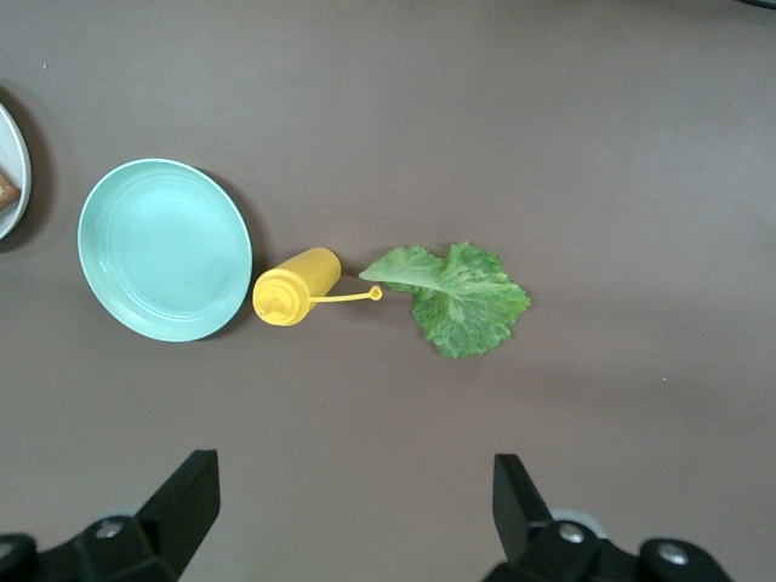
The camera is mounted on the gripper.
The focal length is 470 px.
Loading items starting from the right side of the image, is the yellow squeeze bottle seen at (292, 287) loaded before or after the lettuce leaf?
A: before B: after
B
Suppose wrapping paper unrolled sideways across the frame reached the lettuce leaf first and the yellow squeeze bottle seen at (292, 287) second. Which edge, left or right, did it start at?
A: left B: right
B
Using clock directions with 12 straight ahead, is the mint green plate seen at (163, 235) nearer 3 o'clock or 9 o'clock for someone in front of the camera facing it?
A: 3 o'clock B: 9 o'clock
A
